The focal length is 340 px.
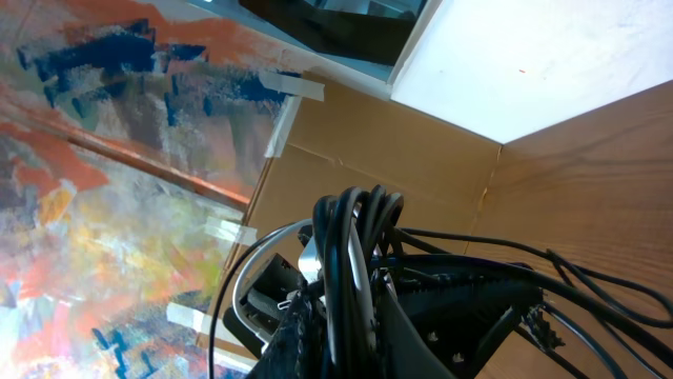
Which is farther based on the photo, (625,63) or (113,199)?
(113,199)

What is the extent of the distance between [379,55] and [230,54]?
0.418m

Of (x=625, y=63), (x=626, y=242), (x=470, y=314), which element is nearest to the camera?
(x=470, y=314)

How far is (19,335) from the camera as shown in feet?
2.930

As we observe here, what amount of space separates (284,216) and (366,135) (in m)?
0.319

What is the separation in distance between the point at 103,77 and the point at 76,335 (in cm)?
70.4

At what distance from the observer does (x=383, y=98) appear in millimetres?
965

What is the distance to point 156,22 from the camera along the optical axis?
3.156 ft

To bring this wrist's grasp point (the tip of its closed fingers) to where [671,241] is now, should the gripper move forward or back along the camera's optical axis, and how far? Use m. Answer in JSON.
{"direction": "forward", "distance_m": 0.321}

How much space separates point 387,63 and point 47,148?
37.67 inches

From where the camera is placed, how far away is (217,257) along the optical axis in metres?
0.925

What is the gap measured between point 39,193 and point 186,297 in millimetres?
494

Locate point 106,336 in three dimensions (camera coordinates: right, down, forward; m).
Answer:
(-0.604, 0.397, 0.901)

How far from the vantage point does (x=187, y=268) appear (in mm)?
921

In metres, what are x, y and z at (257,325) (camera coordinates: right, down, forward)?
(-0.060, 0.109, 0.269)

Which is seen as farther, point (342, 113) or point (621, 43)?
point (342, 113)

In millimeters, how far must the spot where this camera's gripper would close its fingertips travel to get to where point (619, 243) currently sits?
564

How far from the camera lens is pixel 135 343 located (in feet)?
2.962

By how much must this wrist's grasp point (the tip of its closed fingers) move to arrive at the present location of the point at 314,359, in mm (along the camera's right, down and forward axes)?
(-4, 0, -25)

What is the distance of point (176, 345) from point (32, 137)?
69.5cm

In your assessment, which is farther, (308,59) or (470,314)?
(308,59)

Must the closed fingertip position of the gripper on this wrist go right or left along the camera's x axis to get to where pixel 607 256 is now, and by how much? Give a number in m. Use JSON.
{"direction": "right", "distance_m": 0.402}

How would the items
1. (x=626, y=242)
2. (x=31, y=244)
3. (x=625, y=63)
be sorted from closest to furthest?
(x=626, y=242) < (x=625, y=63) < (x=31, y=244)

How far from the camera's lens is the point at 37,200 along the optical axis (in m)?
0.920

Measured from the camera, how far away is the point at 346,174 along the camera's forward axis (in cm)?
94.7

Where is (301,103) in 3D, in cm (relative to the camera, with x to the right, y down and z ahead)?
(-8.9, -23.4, 95.7)

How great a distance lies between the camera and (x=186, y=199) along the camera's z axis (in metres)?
0.934
